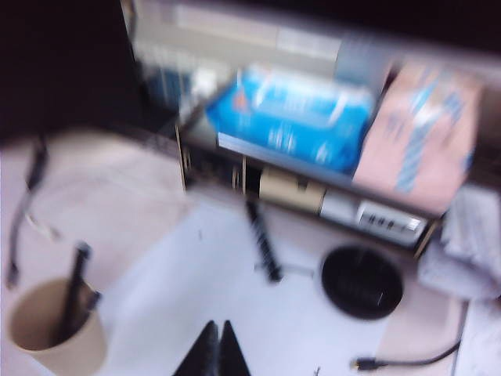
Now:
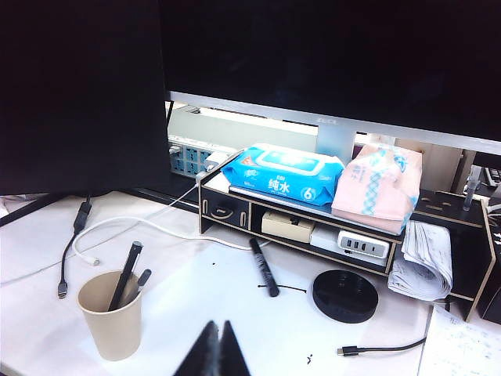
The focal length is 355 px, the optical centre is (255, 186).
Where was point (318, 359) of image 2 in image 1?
[328, 374]
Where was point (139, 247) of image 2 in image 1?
[83, 252]
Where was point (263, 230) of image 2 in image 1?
[261, 194]
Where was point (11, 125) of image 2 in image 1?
out of view
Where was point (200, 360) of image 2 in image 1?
on the gripper
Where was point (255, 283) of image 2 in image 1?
[252, 262]
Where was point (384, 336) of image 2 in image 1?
[409, 338]
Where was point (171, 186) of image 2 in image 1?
[146, 122]
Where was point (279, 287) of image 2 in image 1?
[281, 270]
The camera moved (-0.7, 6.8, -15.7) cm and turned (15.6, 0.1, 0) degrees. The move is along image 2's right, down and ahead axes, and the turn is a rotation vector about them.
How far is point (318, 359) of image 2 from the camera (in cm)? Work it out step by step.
In image 1: (328, 374)
Lens distortion: small
With the camera's turn undone = (328, 374) rotated by (-15.6, -0.1, 0) degrees = (343, 523)
Shift in y = 523 − 359 = 164 px
Pixels from centre = 523 − 186 = 337 px
Depth = (focal length × move down − pixels from centre × move ahead) ÷ shift = (355 × 6.8 − 337 × (-15.7)) ÷ 164 = (2414 − (-5290.9)) ÷ 164 = 7704.9 ÷ 164 = 47.0 cm
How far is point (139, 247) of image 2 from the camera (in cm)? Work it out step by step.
In image 1: (83, 252)
Lens distortion: small
With the camera's turn undone = (83, 252) rotated by (-15.6, -0.1, 0) degrees = (66, 360)
Shift in y = 360 − 247 = 113 px
Pixels from centre = 360 − 186 = 174 px
Depth = (focal length × move down − pixels from centre × move ahead) ÷ shift = (355 × 6.8 − 174 × (-15.7)) ÷ 113 = (2414 − (-2731.8)) ÷ 113 = 5145.8 ÷ 113 = 45.5 cm
